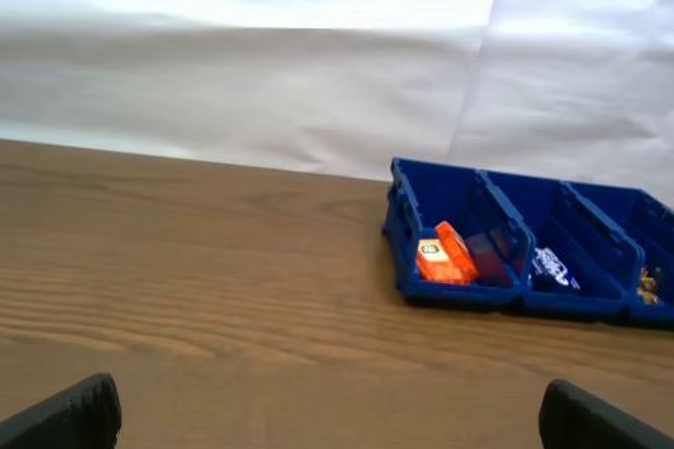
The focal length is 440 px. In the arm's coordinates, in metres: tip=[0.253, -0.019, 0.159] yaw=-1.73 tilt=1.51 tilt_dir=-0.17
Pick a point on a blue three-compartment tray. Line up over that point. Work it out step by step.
Blue three-compartment tray: at (614, 233)
Spot straight below the gripper: below the image
Error right in the image ≈ 0.262 m
Error up in the image ≈ 0.298 m
Image right, in the arm's axes = (cos(yaw), sin(yaw)) = (cos(-1.73), sin(-1.73)) = (-0.159, -0.987)
Image up, in the arm's axes = (-sin(yaw), cos(yaw)) = (0.987, -0.159)
Move = error right · image right + error up · image up = 0.262 · (-0.159, -0.987) + 0.298 · (0.987, -0.159) = (0.252, -0.306) m
New position = tip + move = (0.253, -0.019) + (0.252, -0.306) = (0.505, -0.325) m
Distance to move = √(0.252² + (-0.306)²) = 0.396 m
Lined up before the move (within 0.02 m)? 0.396 ≥ 0.02, so no
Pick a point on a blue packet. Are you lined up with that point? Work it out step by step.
Blue packet: at (550, 277)
Spot straight below the gripper: below the image
Error right in the image ≈ 0.213 m
Error up in the image ≈ 0.279 m
Image right, in the arm's axes = (cos(yaw), sin(yaw)) = (cos(-1.73), sin(-1.73)) = (-0.159, -0.987)
Image up, in the arm's axes = (-sin(yaw), cos(yaw)) = (0.987, -0.159)
Move = error right · image right + error up · image up = 0.213 · (-0.159, -0.987) + 0.279 · (0.987, -0.159) = (0.242, -0.255) m
New position = tip + move = (0.253, -0.019) + (0.242, -0.255) = (0.495, -0.274) m
Distance to move = √(0.242² + (-0.255)²) = 0.352 m
Lined up (within 0.02 m)? 0.352 ≥ 0.02, so no
